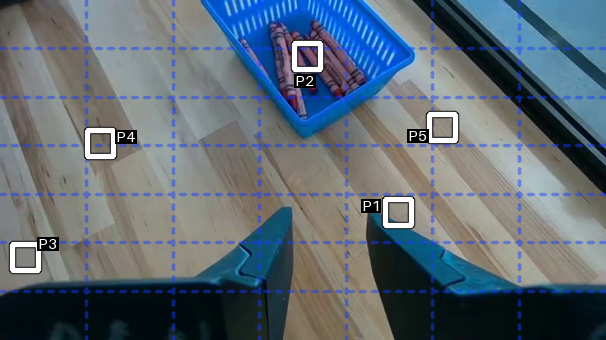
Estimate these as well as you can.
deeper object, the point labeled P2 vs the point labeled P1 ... the point labeled P2
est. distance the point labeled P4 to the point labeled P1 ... 27cm
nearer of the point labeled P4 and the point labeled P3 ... the point labeled P3
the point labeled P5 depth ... 29cm
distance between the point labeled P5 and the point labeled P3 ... 36cm
